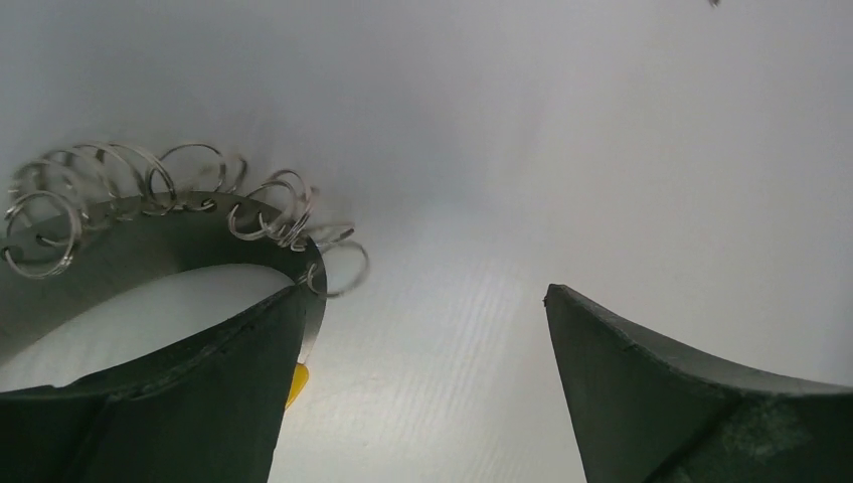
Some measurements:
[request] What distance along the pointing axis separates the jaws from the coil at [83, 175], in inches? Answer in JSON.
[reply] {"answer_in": 0.3}
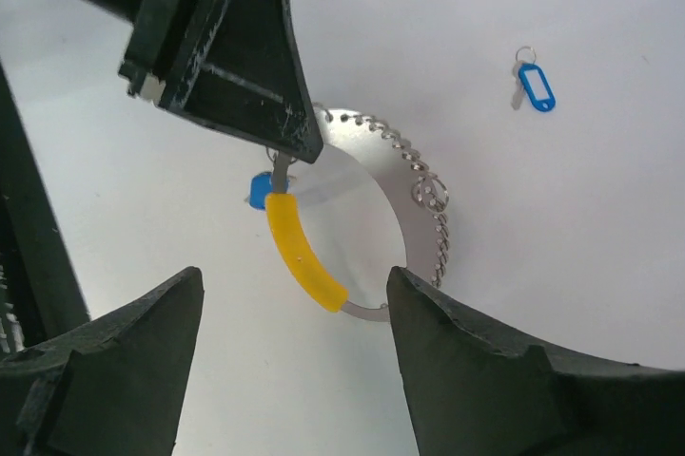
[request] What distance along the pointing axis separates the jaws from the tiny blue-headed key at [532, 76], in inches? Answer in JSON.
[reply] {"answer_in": 9.7}
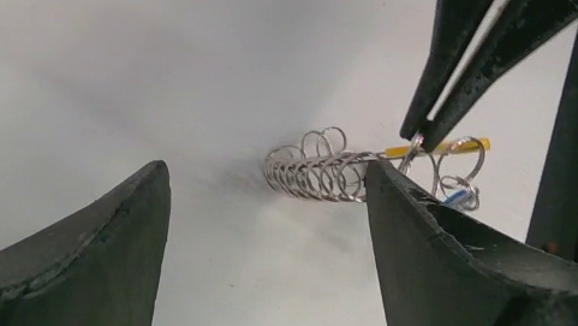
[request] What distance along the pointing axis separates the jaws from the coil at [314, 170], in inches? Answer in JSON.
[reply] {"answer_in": 3.2}
